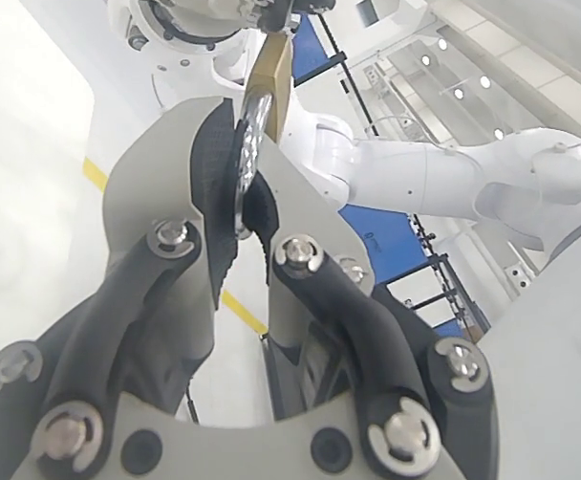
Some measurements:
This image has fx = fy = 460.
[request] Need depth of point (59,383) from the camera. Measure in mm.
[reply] 72 mm.
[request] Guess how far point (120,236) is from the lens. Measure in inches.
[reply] 3.8 in.
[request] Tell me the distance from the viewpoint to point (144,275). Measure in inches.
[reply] 3.3 in.
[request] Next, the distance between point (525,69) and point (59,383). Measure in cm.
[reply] 672.4 cm.
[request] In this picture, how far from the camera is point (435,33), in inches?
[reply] 264.2 in.
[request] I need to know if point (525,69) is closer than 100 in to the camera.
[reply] No.
